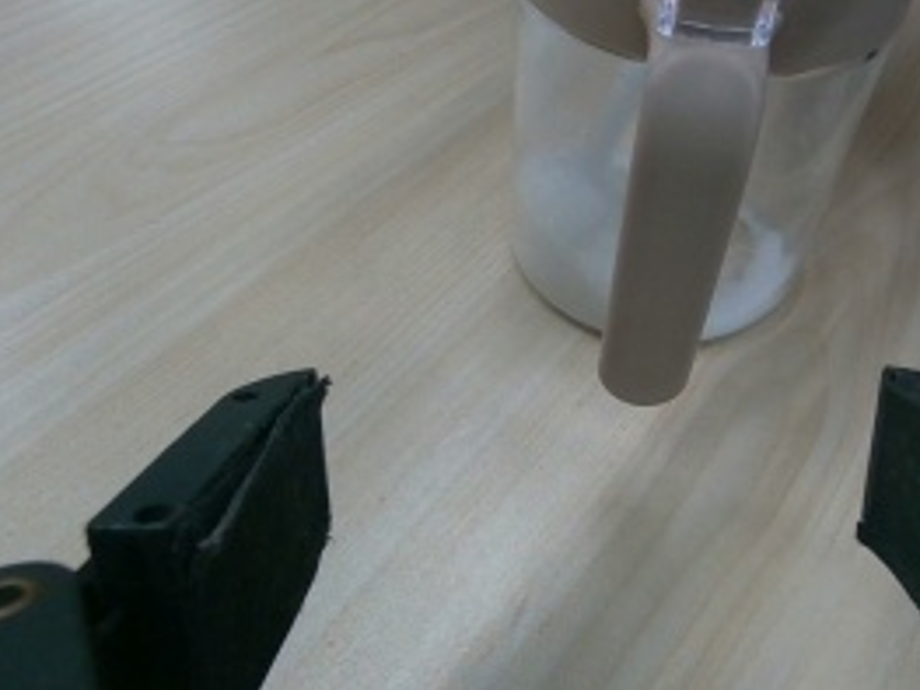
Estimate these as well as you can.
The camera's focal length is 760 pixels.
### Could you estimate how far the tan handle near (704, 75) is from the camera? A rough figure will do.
11 centimetres from the camera.

